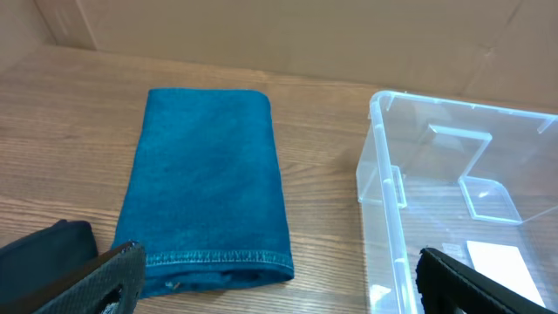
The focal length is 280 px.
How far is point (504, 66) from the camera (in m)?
0.577
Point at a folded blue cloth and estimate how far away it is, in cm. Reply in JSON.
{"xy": [209, 174], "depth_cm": 35.3}
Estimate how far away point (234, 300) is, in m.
0.316
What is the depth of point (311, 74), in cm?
62.4
